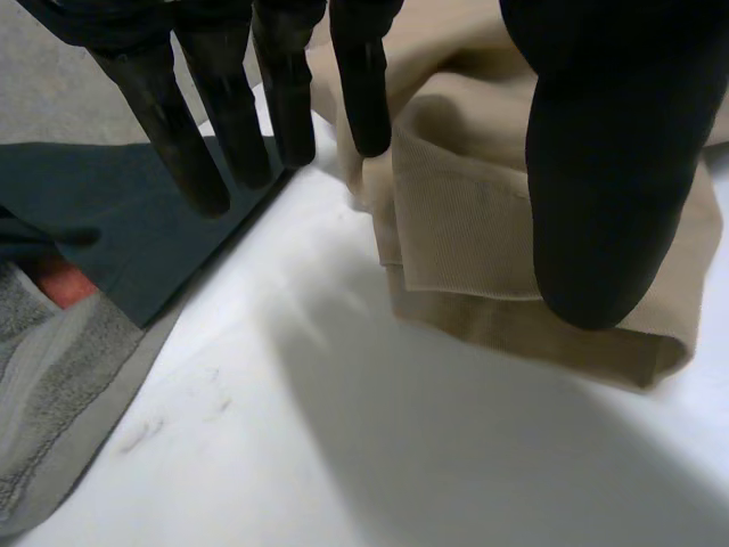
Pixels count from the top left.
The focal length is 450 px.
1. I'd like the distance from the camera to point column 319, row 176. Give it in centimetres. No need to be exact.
32
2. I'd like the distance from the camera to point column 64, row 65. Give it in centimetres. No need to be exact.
59
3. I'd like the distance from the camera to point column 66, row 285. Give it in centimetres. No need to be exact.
32
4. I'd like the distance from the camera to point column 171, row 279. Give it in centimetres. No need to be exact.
28
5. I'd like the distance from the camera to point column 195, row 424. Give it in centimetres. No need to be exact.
20
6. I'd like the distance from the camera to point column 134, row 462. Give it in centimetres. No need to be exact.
20
